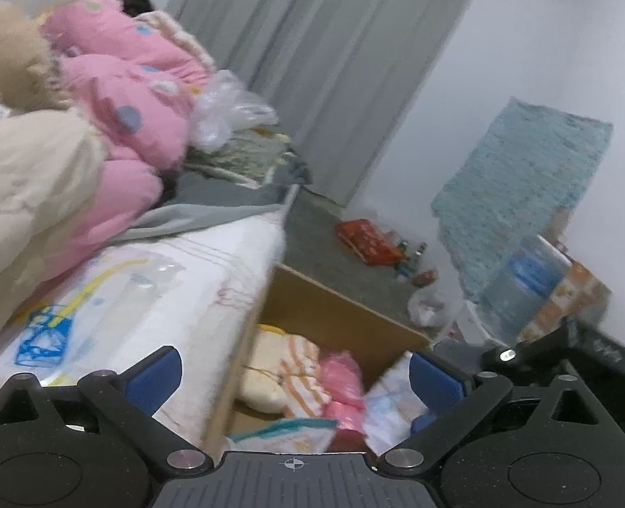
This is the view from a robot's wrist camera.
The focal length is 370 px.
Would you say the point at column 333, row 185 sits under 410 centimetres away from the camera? yep
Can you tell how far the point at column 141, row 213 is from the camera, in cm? 41.2 centimetres
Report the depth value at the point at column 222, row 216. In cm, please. 51.7 centimetres
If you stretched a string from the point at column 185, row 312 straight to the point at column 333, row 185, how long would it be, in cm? 274.3 centimetres
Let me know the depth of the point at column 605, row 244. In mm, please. 1091 millimetres
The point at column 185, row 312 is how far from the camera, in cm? 32.2 centimetres
